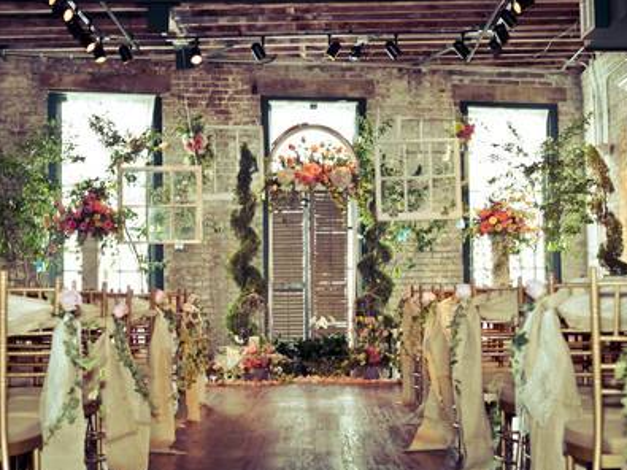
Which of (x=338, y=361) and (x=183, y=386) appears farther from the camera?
(x=338, y=361)

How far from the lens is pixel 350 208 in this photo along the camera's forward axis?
14.2 metres

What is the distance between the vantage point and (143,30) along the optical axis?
12245 mm

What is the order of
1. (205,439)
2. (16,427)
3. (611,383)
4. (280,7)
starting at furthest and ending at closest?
(280,7), (205,439), (611,383), (16,427)

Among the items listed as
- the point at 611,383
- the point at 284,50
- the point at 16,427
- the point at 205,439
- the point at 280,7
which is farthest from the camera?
the point at 284,50

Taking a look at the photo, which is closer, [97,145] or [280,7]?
[280,7]

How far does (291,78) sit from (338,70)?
59cm

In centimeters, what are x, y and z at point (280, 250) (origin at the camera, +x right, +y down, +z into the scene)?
(-40, 18, 1404)

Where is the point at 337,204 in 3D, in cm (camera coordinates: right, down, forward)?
(28, -36, 1377)

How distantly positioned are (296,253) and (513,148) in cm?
289

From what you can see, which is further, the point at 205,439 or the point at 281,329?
the point at 281,329

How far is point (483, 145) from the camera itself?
14367 mm

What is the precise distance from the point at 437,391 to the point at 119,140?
23.5 ft

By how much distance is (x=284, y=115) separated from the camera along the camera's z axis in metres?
14.4

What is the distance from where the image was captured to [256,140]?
1392cm

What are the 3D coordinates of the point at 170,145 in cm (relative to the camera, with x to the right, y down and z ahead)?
(-166, -104, 1380)

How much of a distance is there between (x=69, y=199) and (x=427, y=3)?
482 centimetres

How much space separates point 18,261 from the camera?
43.0 feet

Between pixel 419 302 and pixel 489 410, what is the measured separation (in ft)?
7.45

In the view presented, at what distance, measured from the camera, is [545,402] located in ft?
15.0

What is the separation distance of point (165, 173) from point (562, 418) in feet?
31.2

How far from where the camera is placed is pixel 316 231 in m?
14.1

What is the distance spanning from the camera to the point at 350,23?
12.1m
